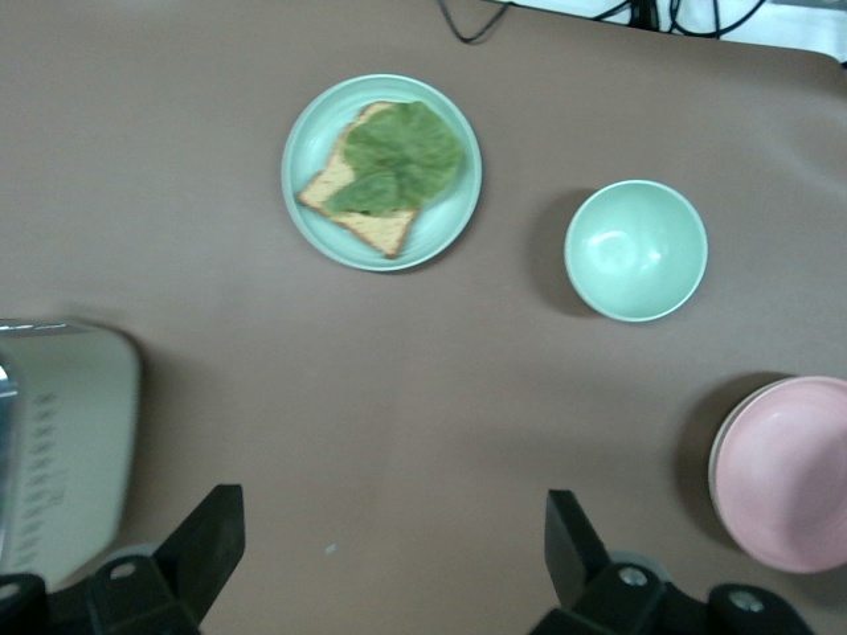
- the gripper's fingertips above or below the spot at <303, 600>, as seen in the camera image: above
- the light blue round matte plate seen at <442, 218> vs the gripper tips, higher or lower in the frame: higher
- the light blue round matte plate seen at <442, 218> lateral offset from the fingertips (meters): right: 0.025
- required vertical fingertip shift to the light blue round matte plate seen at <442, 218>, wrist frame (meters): up: 0.138
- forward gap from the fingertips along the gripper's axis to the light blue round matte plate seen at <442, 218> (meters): 0.382
